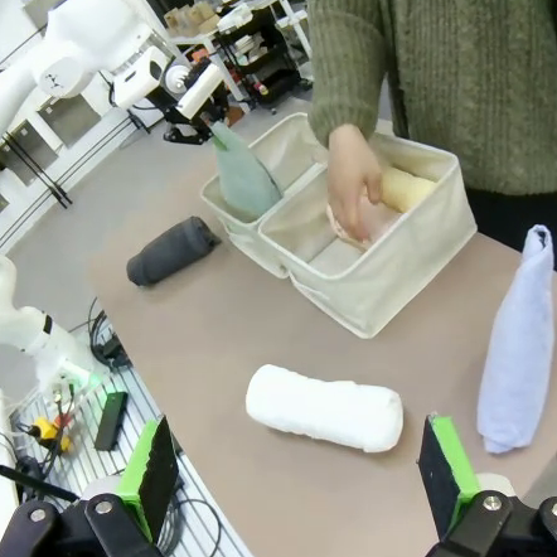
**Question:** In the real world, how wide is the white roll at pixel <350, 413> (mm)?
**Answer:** Around 74 mm

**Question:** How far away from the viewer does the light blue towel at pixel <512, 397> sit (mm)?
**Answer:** Around 482 mm

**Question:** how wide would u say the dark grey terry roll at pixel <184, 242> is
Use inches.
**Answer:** Around 3.4 in

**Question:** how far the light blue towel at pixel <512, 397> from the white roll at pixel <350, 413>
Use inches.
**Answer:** Around 7.8 in

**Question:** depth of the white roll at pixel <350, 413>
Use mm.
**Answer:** Around 552 mm

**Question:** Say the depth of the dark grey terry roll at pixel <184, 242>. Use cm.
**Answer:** Around 94.7 cm

